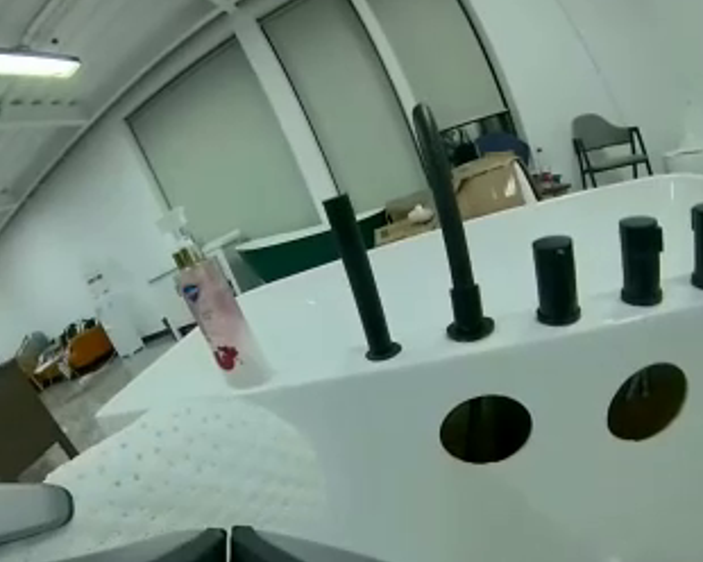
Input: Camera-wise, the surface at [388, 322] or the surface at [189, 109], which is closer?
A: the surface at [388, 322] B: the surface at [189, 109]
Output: A
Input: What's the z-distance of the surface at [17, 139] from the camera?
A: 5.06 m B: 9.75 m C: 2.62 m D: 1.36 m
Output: C
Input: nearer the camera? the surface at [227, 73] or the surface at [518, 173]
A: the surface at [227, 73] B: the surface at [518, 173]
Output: B
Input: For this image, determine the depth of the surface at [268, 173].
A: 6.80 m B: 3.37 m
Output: B
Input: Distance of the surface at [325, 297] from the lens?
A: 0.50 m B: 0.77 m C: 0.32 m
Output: B
